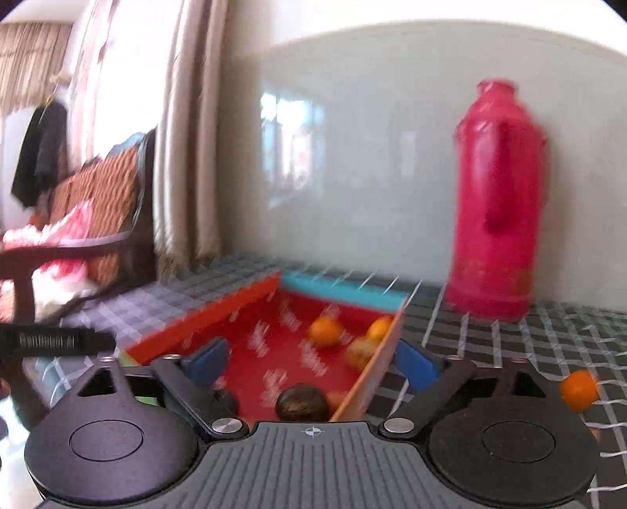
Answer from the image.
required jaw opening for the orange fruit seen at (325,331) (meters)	0.036
